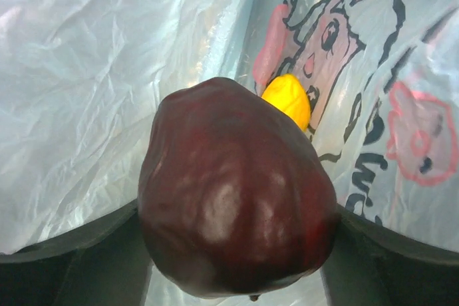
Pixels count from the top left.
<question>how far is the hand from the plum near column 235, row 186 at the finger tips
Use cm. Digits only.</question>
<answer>6</answer>
